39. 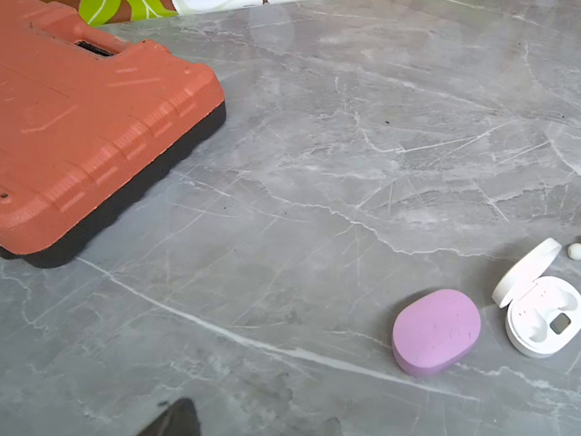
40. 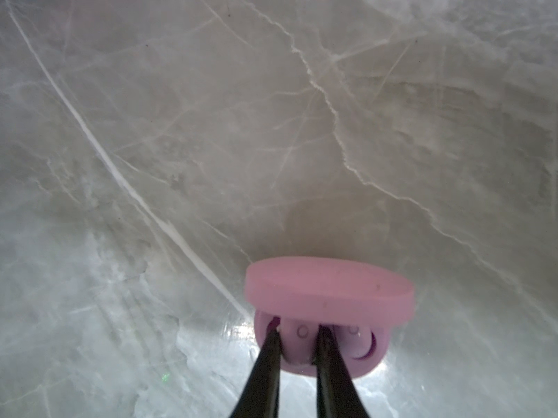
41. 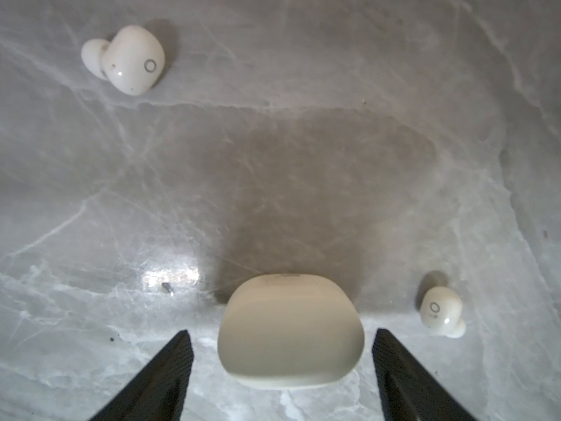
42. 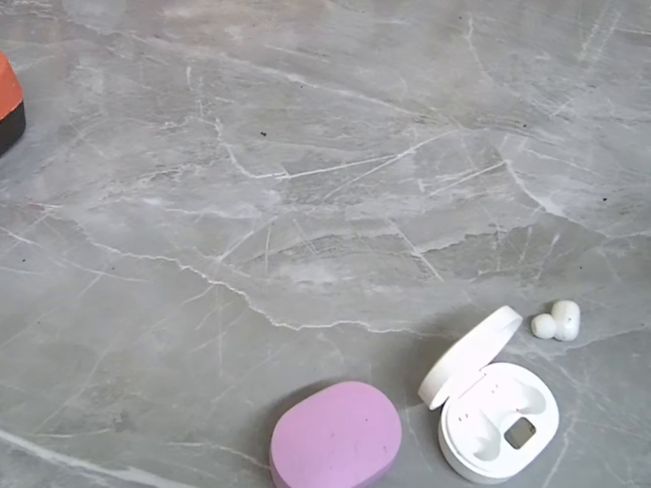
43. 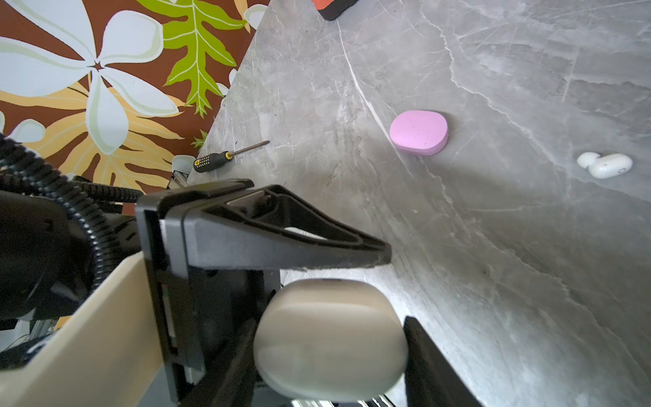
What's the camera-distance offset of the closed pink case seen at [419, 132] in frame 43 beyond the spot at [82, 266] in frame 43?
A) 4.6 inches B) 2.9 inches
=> A)
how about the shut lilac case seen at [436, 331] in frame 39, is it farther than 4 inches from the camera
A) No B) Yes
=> B)
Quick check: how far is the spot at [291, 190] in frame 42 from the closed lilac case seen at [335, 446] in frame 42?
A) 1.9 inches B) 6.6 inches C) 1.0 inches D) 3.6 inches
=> B)
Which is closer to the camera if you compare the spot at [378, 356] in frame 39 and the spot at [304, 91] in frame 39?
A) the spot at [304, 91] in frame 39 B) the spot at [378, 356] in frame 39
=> B)
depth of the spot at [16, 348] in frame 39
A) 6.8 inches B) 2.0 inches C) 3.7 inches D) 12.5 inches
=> D)
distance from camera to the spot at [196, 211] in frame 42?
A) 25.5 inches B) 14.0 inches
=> B)
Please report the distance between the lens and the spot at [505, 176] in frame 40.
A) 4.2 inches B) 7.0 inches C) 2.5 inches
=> A)
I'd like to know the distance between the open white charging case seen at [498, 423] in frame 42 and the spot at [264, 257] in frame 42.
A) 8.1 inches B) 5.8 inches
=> B)
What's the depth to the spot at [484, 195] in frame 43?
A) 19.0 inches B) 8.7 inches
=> B)
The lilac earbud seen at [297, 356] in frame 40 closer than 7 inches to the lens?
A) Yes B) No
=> A)
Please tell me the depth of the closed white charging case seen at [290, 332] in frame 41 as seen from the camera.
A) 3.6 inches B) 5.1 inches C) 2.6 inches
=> A)
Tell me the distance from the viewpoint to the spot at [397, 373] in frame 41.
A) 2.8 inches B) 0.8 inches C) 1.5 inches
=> A)
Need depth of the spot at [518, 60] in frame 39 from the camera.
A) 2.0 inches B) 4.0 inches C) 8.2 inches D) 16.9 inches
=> D)
